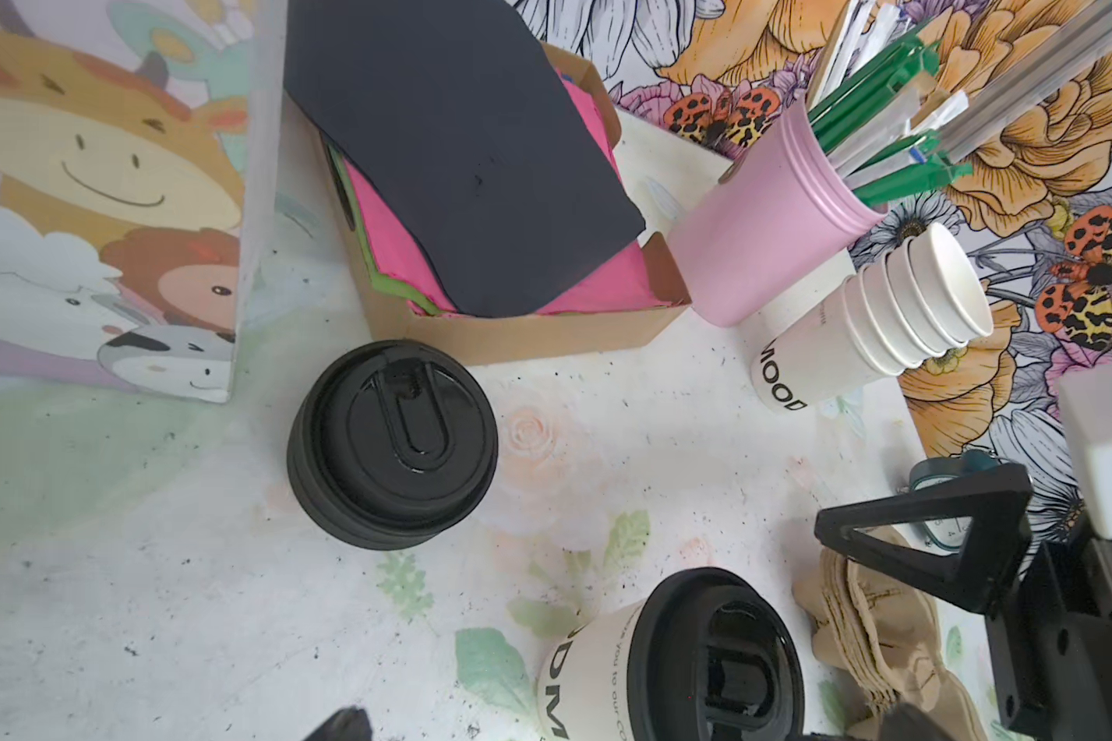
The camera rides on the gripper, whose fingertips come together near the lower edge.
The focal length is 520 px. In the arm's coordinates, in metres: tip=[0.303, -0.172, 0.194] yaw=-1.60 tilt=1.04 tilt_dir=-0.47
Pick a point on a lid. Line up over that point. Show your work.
Lid: at (395, 427)
Spot straight below the gripper: (390, 715)
Offset right in the image ≈ -0.027 m
Offset up in the image ≈ 0.105 m
Image right, in the arm's axes = (cos(yaw), sin(yaw)) = (cos(-1.60), sin(-1.60)) = (-0.029, -1.000)
Image up, in the arm's axes = (-sin(yaw), cos(yaw)) = (1.000, -0.029)
Move = offset right · image right + offset up · image up = -0.027 · (-0.029, -1.000) + 0.105 · (1.000, -0.029) = (0.106, 0.024) m
Goal = tip + move = (0.303, -0.172) + (0.106, 0.024) = (0.409, -0.148) m
Length of the move = √(0.106² + 0.024²) = 0.109 m
Lined up before the move (within 0.02 m)? 0.109 ≥ 0.02, so no
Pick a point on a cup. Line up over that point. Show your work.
Cup: at (780, 216)
Spot straight below the gripper: (390, 715)
Offset right in the image ≈ 0.204 m
Offset up in the image ≈ 0.317 m
Image right, in the arm's axes = (cos(yaw), sin(yaw)) = (cos(-1.60), sin(-1.60)) = (-0.029, -1.000)
Image up, in the arm's axes = (-sin(yaw), cos(yaw)) = (1.000, -0.029)
Move = offset right · image right + offset up · image up = 0.204 · (-0.029, -1.000) + 0.317 · (1.000, -0.029) = (0.311, -0.213) m
Goal = tip + move = (0.303, -0.172) + (0.311, -0.213) = (0.614, -0.385) m
Length of the move = √(0.311² + (-0.213)²) = 0.377 m
Lined up before the move (within 0.02 m)? 0.377 ≥ 0.02, so no
